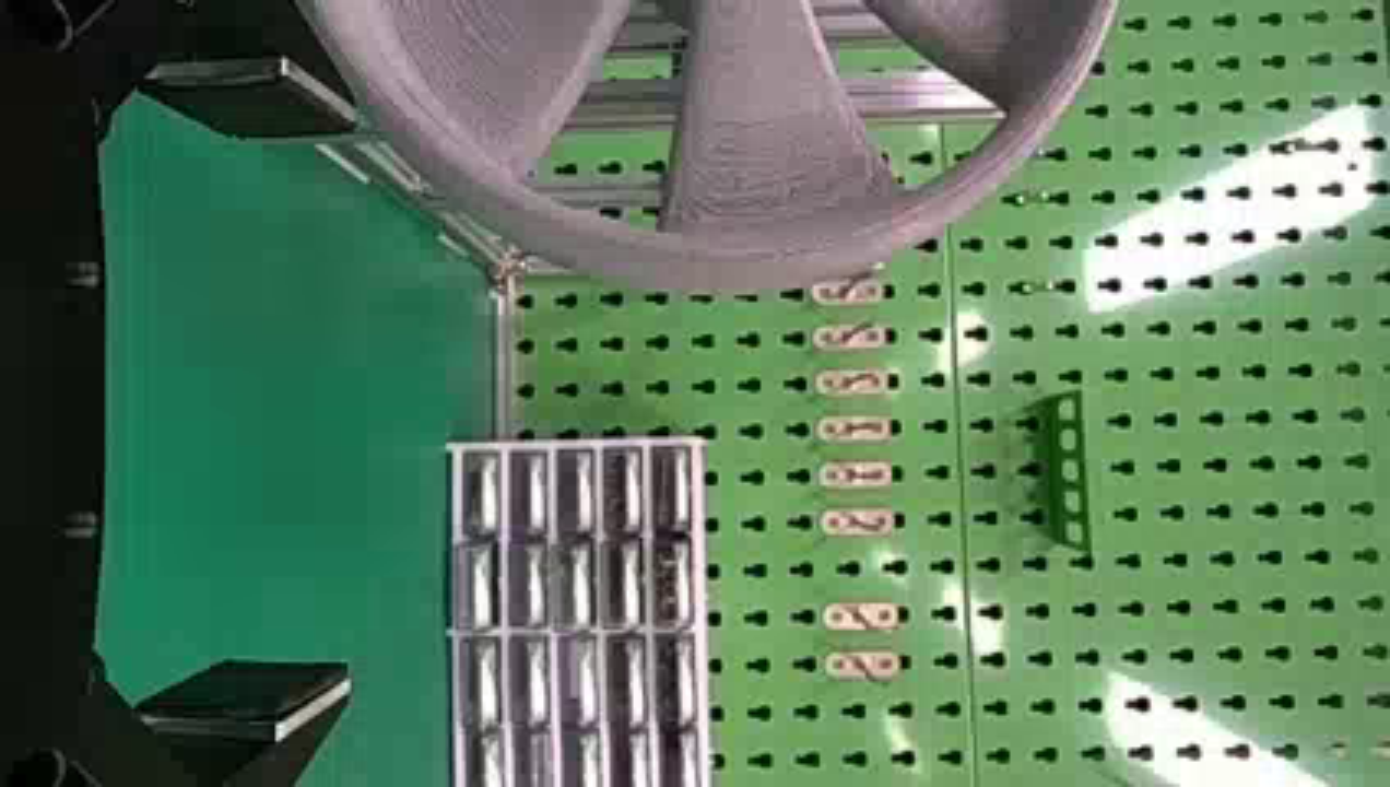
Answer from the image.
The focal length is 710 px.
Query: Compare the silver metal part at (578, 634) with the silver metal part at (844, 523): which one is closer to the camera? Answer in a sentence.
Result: Weighing the silver metal part at (578, 634) against the silver metal part at (844, 523) for camera distance, the nearer is the silver metal part at (578, 634).
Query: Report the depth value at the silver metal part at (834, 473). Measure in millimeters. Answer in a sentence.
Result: The range from the camera to the silver metal part at (834, 473) is 765 mm.
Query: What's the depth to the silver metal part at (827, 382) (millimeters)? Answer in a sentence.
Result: The distance between the lens and the silver metal part at (827, 382) is 773 mm.
